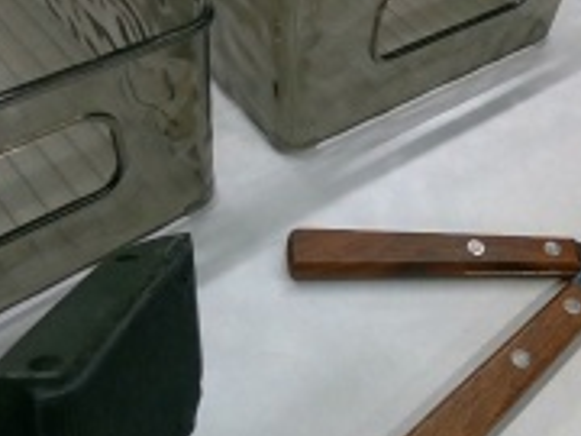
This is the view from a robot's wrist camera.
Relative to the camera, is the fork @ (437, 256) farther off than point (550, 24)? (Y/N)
N
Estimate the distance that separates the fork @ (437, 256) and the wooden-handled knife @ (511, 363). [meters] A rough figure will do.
My estimate is 0.04 meters.
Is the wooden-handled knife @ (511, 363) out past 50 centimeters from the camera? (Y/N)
N
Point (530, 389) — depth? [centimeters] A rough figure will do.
Estimated at 21 centimeters.
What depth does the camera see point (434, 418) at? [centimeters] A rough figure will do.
19 centimeters from the camera.
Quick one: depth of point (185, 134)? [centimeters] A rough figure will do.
Depth: 21 centimeters.
